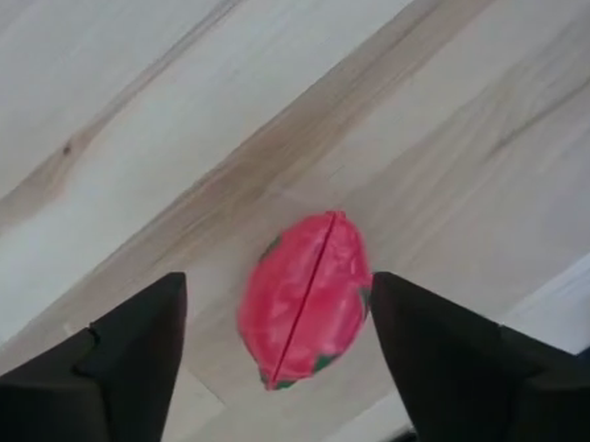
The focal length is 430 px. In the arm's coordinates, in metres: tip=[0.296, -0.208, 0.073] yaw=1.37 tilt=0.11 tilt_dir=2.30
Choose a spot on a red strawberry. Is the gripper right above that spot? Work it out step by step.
Red strawberry: pixel (305, 300)
Going straight down, the gripper lands at: (255, 217)
Gap right in the picture ≈ 0.014 m
Gap up in the picture ≈ -0.020 m
Picture right, in the arm's axes = (cos(yaw), sin(yaw)) = (cos(1.37), sin(1.37)) = (0.199, 0.980)
Picture up, in the arm's axes = (-sin(yaw), cos(yaw)) = (-0.980, 0.199)
Move = gap right × picture right + gap up × picture up = 0.014 × (0.199, 0.980) + (-0.020) × (-0.980, 0.199) = (0.022, 0.010) m
Goal = tip + move = (0.296, -0.208) + (0.022, 0.010) = (0.318, -0.198) m
Length of the move = √(0.022² + 0.010²) = 0.024 m
Lined up (within 0.02 m)? 0.024 ≥ 0.02, so no
